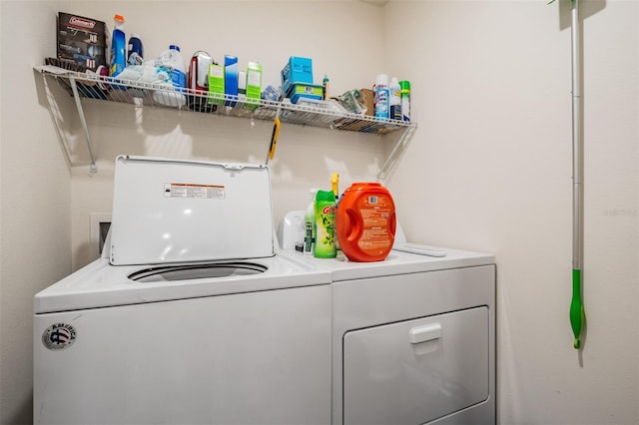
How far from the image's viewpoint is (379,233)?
1.27 metres

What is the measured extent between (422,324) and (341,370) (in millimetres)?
386

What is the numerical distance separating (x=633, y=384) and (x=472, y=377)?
530mm

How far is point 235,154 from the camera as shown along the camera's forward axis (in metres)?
1.79

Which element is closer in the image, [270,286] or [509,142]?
[270,286]

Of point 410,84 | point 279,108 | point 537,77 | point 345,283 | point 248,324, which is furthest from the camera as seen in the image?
point 410,84

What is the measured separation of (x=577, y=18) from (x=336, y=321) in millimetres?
1427

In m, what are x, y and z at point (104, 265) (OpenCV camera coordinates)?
(-0.83, 0.20, 1.17)

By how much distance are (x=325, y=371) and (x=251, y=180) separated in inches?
37.0

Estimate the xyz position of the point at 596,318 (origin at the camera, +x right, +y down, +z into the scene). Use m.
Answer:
(1.00, 0.38, 1.10)

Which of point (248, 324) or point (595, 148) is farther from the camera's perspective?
point (595, 148)

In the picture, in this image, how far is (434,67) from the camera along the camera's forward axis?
180 centimetres

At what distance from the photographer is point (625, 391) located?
1033mm

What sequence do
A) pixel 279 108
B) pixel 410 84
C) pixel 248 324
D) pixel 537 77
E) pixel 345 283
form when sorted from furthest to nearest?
pixel 410 84, pixel 279 108, pixel 537 77, pixel 345 283, pixel 248 324

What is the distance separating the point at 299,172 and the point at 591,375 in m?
1.65

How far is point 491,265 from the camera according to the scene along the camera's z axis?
4.69 feet

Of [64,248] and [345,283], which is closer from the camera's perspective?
[345,283]

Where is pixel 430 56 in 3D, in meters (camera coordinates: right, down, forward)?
(0.67, -0.93, 1.83)

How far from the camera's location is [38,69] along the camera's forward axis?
1163 mm

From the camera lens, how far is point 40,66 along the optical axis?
117cm

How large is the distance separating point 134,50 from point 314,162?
111 cm

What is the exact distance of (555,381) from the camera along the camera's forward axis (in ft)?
4.02

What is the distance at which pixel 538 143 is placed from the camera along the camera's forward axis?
1287 mm
